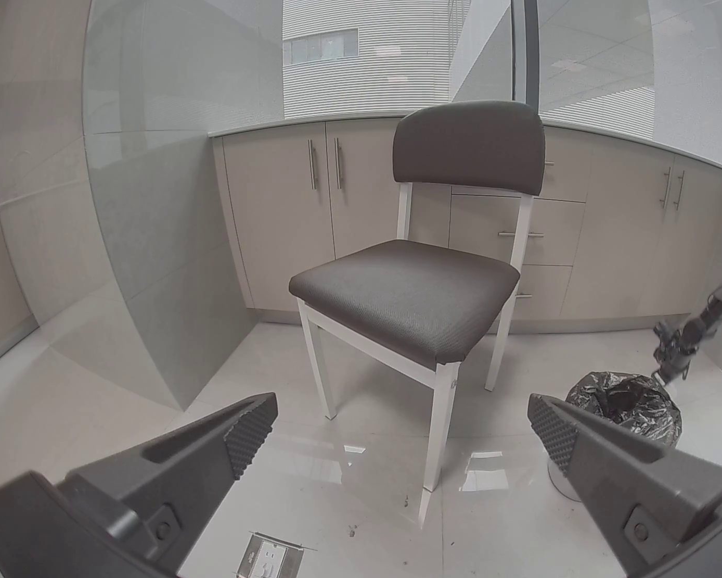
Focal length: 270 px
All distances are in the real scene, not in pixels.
Straight-line distance, the point at (457, 149) to the point at (510, 301): thirty-nine centimetres.
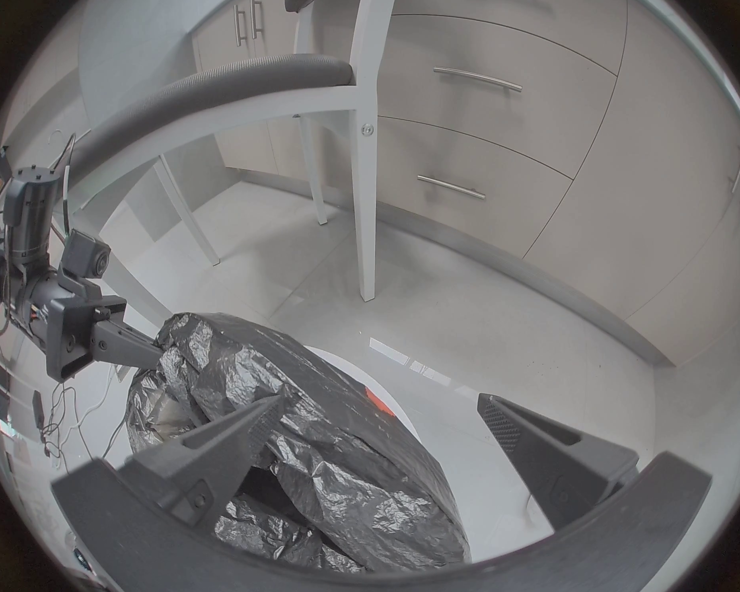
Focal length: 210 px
Straight-line distance, the point at (393, 256) to the point at (351, 208): twenty-seven centimetres.
